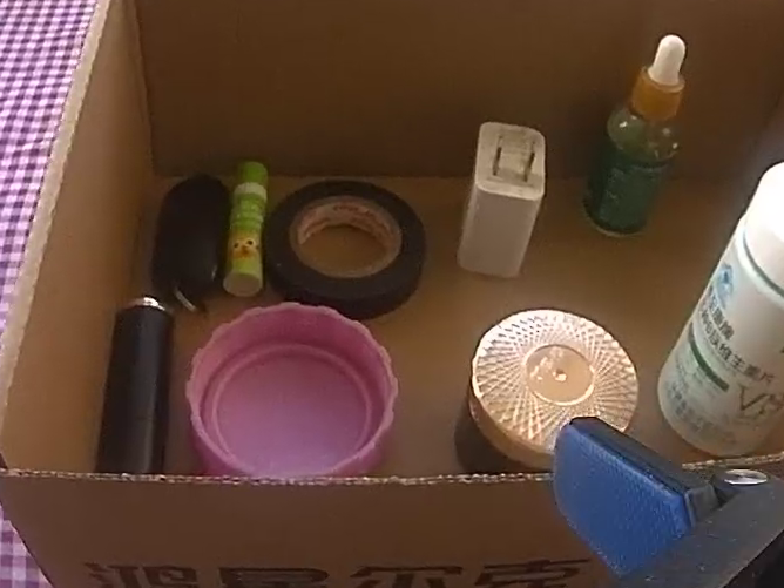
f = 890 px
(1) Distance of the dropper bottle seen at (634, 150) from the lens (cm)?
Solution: 33.3cm
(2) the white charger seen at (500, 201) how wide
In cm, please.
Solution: 2.8cm
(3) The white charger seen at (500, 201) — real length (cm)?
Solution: 6.1cm
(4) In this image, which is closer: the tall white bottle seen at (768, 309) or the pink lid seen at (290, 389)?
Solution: The tall white bottle
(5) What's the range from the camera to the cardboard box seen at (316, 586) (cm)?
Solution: 22.2cm
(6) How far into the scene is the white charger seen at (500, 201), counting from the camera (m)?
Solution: 0.325m
